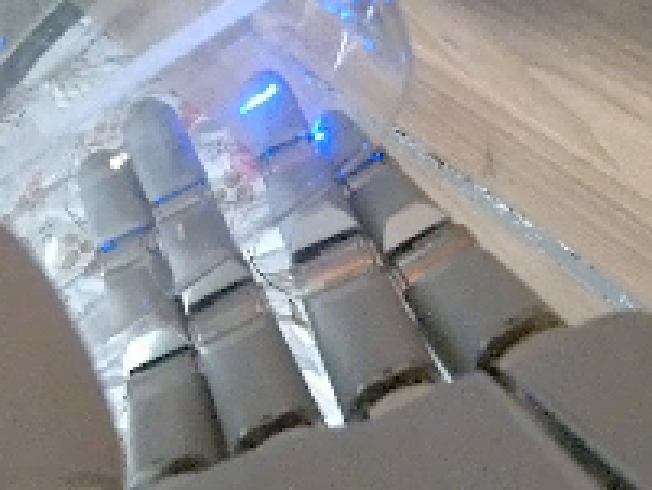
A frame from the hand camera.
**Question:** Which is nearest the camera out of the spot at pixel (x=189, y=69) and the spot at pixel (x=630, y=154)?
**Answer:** the spot at pixel (x=189, y=69)

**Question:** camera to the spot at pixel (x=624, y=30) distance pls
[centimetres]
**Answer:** 18.1 centimetres

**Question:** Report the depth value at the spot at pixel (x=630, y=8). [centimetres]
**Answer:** 17.3 centimetres

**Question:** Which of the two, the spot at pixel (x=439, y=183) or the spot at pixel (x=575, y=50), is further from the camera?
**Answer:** the spot at pixel (x=439, y=183)

